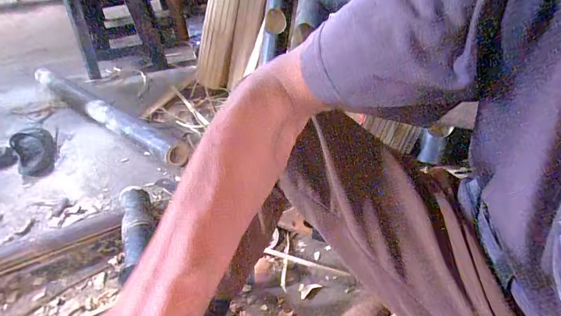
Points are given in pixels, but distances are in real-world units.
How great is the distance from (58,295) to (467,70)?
83.6 centimetres

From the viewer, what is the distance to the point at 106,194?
925 mm

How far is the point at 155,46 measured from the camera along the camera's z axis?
5.639 ft

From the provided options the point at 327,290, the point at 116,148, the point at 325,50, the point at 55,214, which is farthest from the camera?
the point at 116,148

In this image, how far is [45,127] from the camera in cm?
120.6

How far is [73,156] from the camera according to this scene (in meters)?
1.055

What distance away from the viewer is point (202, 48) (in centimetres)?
141.4

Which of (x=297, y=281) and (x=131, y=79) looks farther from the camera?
(x=131, y=79)

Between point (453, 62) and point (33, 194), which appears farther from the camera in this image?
point (33, 194)

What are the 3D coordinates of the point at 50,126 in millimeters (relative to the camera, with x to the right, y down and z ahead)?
(-835, -114, 1204)

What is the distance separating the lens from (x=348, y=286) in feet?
2.201

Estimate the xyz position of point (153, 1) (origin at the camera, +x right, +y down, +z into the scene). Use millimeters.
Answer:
(-724, -885, 1878)

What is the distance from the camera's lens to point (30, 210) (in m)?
0.894

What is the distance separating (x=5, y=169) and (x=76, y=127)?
0.789ft

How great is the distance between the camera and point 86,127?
113.7 cm

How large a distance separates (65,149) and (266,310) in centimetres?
86.2

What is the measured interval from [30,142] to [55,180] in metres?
0.196

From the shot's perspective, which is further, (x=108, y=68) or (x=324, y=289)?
(x=108, y=68)

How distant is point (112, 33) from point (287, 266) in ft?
5.022

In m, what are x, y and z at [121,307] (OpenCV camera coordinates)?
(-0.081, 0.076, 0.170)

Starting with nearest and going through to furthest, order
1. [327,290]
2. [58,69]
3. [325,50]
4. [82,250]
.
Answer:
[325,50], [327,290], [82,250], [58,69]

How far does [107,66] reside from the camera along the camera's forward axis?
149.4 cm

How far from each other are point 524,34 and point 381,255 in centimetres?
29.6
